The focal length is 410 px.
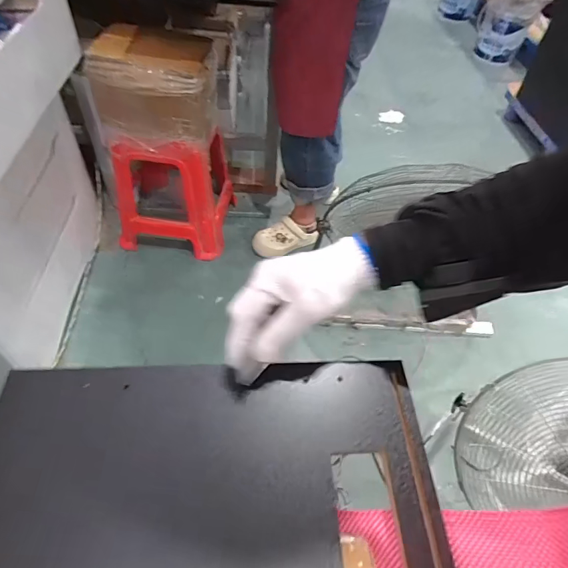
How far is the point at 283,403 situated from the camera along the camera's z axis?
0.37 meters

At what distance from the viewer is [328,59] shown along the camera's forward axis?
1.22m

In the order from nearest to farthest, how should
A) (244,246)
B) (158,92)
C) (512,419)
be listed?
(512,419), (158,92), (244,246)

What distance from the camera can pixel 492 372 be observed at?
1.18 metres

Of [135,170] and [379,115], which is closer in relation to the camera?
[135,170]

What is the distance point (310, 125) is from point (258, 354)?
1420mm

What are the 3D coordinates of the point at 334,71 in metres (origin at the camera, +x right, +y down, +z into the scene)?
(0.159, -0.667, 1.295)

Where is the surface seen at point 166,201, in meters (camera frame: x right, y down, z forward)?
(-0.448, -0.315, 1.574)

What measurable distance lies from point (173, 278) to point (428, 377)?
0.86 meters

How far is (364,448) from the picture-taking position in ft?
1.16

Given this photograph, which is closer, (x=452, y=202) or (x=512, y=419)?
(x=452, y=202)

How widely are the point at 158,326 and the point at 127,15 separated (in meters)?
0.91

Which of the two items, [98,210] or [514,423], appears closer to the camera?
[514,423]

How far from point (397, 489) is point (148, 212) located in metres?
1.41

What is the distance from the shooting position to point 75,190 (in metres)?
1.21

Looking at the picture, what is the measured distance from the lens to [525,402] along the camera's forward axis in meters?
0.90

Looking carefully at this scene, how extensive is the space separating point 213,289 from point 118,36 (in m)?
0.74

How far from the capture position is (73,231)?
1.22m

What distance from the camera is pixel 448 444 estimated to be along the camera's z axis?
106.0 cm

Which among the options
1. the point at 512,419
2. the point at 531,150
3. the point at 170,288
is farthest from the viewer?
the point at 531,150

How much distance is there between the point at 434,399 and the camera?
3.882 feet

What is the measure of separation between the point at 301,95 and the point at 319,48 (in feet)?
0.88

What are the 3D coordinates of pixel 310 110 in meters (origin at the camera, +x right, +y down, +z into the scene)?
(0.096, -0.630, 1.497)
